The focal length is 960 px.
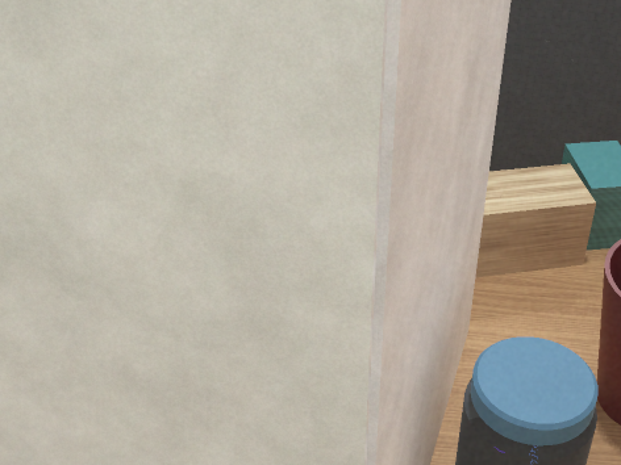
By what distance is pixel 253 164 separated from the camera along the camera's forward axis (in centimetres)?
28.8

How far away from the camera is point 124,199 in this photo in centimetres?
31.4

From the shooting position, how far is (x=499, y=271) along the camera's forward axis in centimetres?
70.7

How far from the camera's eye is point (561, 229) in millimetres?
691

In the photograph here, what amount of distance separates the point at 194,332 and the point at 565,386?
20.3cm

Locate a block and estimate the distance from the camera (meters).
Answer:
(608, 189), 0.695 meters

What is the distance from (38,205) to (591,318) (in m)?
0.454

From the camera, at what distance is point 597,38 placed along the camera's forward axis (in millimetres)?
1036

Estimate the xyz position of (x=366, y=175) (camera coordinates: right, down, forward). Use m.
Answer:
(0.016, -0.017, 0.277)

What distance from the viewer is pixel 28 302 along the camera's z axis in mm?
363

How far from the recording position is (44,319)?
36.6cm

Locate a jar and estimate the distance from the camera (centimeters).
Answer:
(521,455), 45.1 centimeters

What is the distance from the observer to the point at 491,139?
55.5 cm

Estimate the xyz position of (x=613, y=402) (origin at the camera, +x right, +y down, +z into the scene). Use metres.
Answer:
(0.188, 0.106, 0.591)
